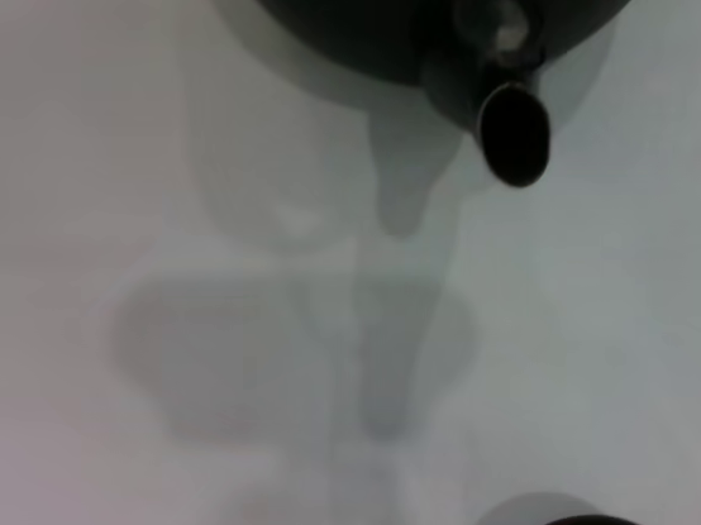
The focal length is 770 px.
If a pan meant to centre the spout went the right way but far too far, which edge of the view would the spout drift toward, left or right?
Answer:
Left.
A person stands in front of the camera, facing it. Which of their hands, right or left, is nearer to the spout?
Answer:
Left.
